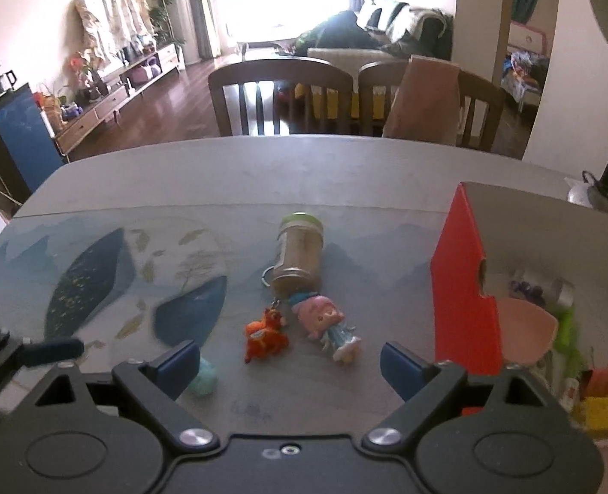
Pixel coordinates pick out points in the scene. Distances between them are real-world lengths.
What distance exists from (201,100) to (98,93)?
102.0cm

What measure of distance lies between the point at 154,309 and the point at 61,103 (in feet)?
9.322

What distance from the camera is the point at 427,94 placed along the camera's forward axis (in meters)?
0.759

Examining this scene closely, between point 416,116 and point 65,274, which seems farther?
point 416,116

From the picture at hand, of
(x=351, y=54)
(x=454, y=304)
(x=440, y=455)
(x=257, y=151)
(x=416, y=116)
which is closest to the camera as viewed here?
(x=440, y=455)

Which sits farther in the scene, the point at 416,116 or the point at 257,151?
the point at 416,116

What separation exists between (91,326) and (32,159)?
214.2 centimetres

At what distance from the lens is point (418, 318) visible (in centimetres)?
27.0

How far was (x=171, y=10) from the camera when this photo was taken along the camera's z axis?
3064 mm

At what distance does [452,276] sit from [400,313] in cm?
6.3

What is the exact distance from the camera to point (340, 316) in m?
0.255

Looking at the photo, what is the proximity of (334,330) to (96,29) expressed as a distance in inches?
138.12

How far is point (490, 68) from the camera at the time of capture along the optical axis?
4.775 feet

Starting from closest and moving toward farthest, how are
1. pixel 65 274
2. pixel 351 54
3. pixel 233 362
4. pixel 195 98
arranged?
1. pixel 233 362
2. pixel 65 274
3. pixel 351 54
4. pixel 195 98

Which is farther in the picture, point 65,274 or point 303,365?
point 65,274

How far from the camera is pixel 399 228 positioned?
348 millimetres

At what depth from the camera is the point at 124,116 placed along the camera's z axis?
8.901ft

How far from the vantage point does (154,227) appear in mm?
373

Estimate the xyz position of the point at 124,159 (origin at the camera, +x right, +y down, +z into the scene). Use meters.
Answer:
(-0.323, -0.164, 0.503)

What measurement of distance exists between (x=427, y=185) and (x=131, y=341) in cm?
39.6

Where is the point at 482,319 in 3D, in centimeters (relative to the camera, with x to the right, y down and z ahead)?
(10.7, 4.2, 16.6)

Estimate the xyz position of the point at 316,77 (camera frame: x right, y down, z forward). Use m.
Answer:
(0.036, -0.453, 0.768)

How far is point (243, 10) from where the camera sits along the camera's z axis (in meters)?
3.379
